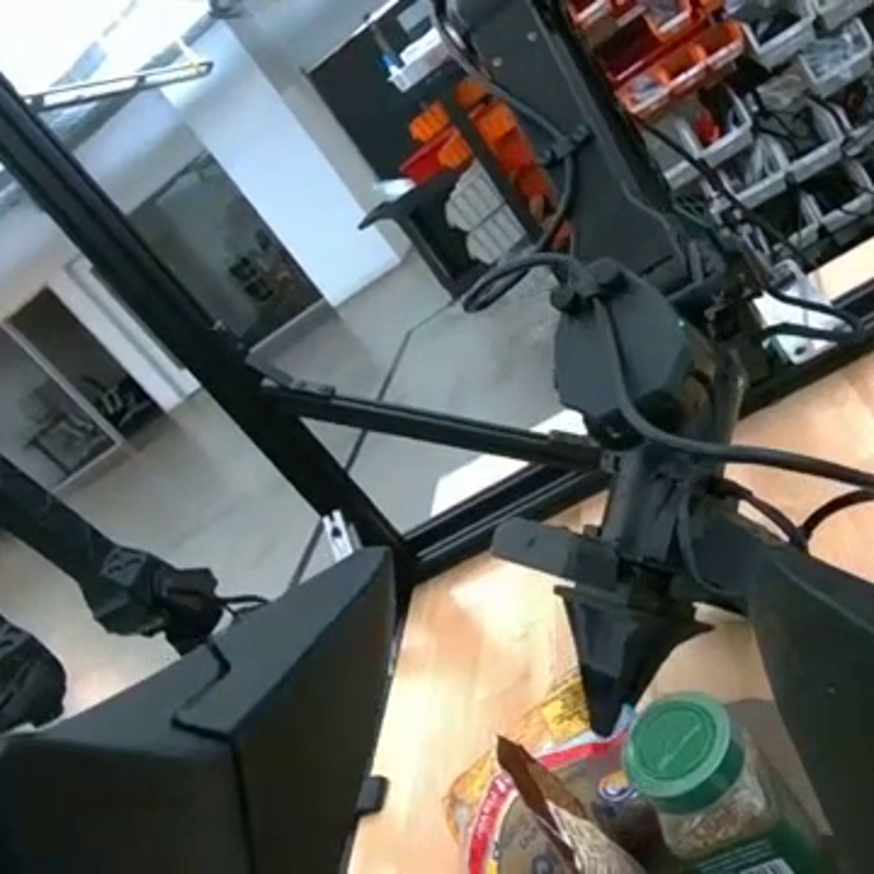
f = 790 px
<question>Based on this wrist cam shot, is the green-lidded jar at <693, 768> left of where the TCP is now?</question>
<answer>no</answer>
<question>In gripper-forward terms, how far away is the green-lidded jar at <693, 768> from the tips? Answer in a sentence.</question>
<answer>To be level with the green-lidded jar at <693, 768>, the gripper must still advance 4.8 in.</answer>
